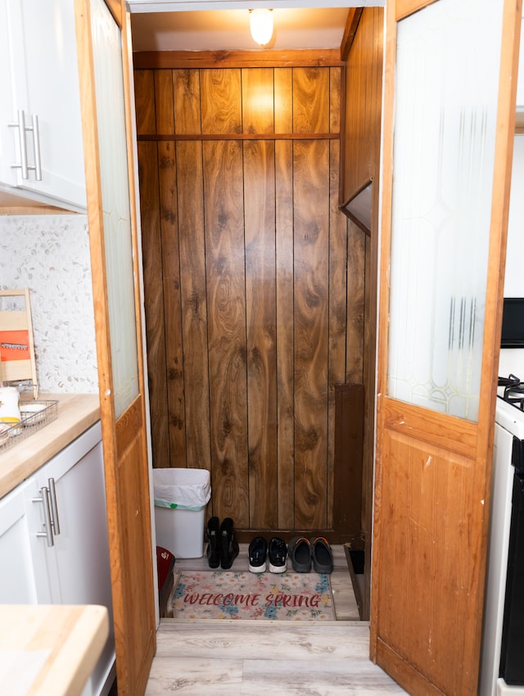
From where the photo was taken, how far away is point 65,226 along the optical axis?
1639mm

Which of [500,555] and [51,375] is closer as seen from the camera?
[500,555]

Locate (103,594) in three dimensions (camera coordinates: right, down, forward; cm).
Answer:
(-49, 77, 158)

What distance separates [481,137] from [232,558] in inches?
92.8

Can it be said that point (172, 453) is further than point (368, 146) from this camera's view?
Yes

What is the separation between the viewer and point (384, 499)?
1.59 meters

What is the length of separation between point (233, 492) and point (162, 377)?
2.60ft

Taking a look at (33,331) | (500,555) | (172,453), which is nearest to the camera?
(500,555)

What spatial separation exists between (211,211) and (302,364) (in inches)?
38.7

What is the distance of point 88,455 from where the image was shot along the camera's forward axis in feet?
4.89

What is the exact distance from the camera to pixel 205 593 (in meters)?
2.53

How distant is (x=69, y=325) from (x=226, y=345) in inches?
50.0

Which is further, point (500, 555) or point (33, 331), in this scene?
point (33, 331)

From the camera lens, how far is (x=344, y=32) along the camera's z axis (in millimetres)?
2426

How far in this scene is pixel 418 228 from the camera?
1443 millimetres

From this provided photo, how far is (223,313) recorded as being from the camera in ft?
9.32

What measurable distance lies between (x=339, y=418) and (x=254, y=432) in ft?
1.62

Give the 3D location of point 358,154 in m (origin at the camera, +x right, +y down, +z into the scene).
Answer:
(0.41, -0.82, 2.15)

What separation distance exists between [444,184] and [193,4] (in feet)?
3.10

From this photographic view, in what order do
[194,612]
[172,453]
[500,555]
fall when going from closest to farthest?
[500,555] < [194,612] < [172,453]

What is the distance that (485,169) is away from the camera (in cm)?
126

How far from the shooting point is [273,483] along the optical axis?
9.73 feet

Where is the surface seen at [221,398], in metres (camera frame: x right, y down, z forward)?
(-0.23, 0.29, 2.91)
